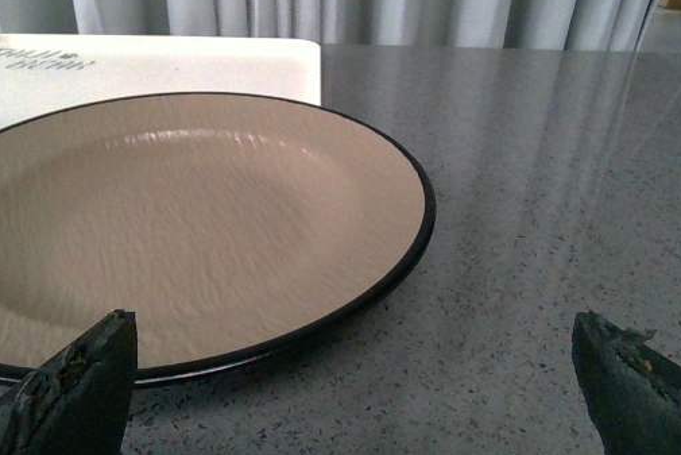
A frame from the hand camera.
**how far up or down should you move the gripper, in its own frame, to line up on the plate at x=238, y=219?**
Down by 0.067 m

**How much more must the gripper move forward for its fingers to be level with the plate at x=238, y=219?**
0.147 m

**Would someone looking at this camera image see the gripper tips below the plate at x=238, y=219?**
Yes

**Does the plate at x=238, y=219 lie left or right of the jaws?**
Left

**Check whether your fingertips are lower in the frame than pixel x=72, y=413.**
No

